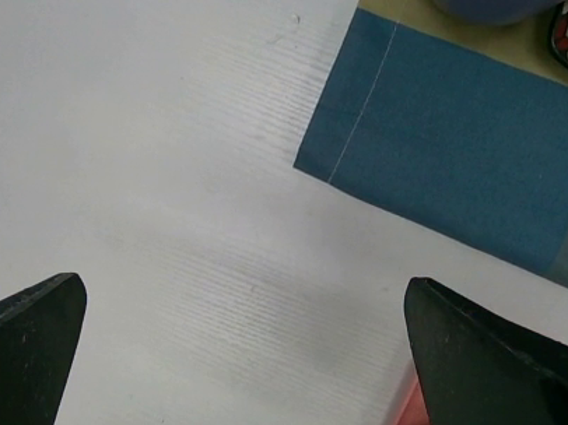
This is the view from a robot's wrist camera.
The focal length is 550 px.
Of the two, the point at (14, 422) and the point at (399, 143), the farther is the point at (399, 143).
The point at (279, 266) and the point at (14, 422) sit about 0.21 m from each other.
The camera is separated from the point at (73, 186) by 0.33 m.
The distance of the point at (73, 186) from the point at (399, 143) is about 0.19 m.
The actual distance between the point at (167, 260) and the point at (432, 273) is close to 0.15 m.
